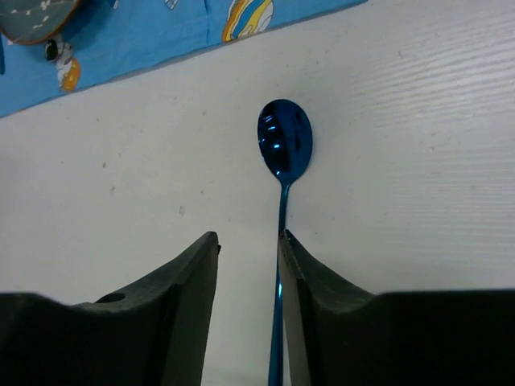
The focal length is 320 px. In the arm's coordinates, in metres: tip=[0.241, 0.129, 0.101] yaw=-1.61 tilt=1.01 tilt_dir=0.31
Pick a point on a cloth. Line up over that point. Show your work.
Cloth: pixel (113, 38)
Where the gripper would land: (306, 227)
Offset right in the picture ≈ -0.183 m
Offset up in the picture ≈ 0.177 m
Picture right, in the arm's axes = (cos(yaw), sin(yaw)) = (cos(-1.61), sin(-1.61)) = (-0.039, -0.999)
Picture up, in the arm's axes = (-sin(yaw), cos(yaw)) = (0.999, -0.039)
Move = offset right × picture right + offset up × picture up = -0.183 × (-0.039, -0.999) + 0.177 × (0.999, -0.039) = (0.184, 0.176) m
Goal = tip + move = (0.241, 0.129) + (0.184, 0.176) = (0.425, 0.305) m
Length of the move = √(0.184² + 0.176²) = 0.255 m
Lined up to begin with (within 0.02 m)? 0.255 ≥ 0.02, so no
